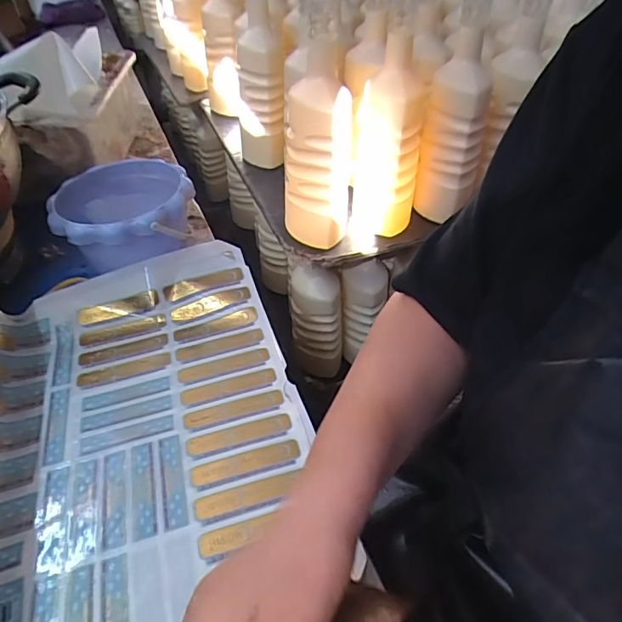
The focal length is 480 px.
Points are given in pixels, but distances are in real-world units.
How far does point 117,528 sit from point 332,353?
0.435 m

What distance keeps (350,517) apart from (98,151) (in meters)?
0.660

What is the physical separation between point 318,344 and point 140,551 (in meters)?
0.434

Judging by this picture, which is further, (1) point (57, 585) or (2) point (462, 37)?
(2) point (462, 37)

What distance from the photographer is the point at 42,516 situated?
386mm

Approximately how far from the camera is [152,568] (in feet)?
1.158

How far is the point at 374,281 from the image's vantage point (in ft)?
2.274

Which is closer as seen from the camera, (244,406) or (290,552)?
(290,552)

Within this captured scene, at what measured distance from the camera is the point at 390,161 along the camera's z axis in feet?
1.788

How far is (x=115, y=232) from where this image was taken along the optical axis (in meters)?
0.489

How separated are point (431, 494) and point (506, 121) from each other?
459 mm

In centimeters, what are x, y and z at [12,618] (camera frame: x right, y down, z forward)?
(-20.9, 21.5, 33.5)

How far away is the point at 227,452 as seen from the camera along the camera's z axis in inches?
16.46

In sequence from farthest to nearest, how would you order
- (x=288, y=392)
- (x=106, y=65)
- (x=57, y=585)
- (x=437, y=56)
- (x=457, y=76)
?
(x=106, y=65) > (x=437, y=56) > (x=457, y=76) > (x=288, y=392) > (x=57, y=585)

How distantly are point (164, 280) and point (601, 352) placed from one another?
0.447 m

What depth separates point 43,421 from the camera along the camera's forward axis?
45.5 centimetres

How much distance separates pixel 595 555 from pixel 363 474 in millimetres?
112

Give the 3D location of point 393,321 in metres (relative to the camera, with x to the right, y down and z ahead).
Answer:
(0.064, 0.008, 0.372)

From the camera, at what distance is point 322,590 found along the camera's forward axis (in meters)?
0.220

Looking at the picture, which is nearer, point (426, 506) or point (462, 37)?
point (426, 506)

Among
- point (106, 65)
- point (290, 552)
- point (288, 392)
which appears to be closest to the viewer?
point (290, 552)

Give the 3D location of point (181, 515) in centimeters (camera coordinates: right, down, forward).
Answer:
(-10.3, 16.2, 37.9)

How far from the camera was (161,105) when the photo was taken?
1618 millimetres
